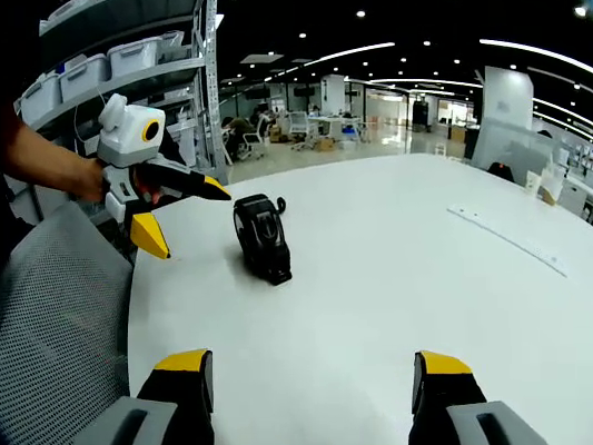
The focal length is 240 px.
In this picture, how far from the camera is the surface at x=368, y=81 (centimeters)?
491.2 cm
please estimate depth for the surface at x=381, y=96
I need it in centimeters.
492.4 cm
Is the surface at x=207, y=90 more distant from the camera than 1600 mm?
no
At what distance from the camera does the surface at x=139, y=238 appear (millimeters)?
167 mm
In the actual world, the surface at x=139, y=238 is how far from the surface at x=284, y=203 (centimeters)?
31.1 cm
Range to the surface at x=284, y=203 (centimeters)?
45.4 cm
